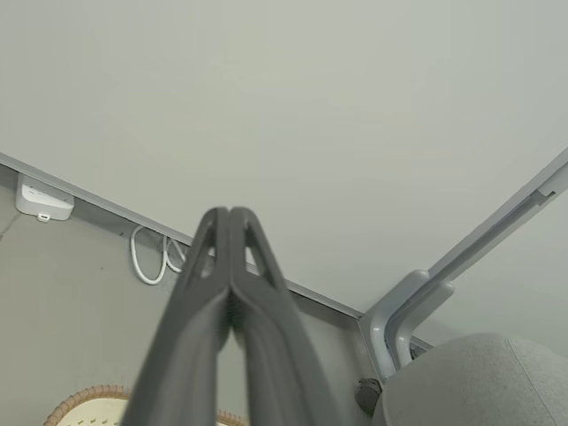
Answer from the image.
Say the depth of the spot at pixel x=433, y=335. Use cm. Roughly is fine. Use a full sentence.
The range from the camera to the spot at pixel x=433, y=335 is 104 cm.
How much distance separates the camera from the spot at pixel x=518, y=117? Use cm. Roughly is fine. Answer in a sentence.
The distance between the camera and the spot at pixel x=518, y=117 comes out to 72 cm.
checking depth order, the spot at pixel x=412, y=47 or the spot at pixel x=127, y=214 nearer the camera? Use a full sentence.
Of the two, the spot at pixel x=412, y=47 and the spot at pixel x=127, y=214, the one nearest the camera is the spot at pixel x=412, y=47.
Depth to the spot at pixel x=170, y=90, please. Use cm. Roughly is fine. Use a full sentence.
From where the picture was taken, the spot at pixel x=170, y=90 is about 63 cm away.
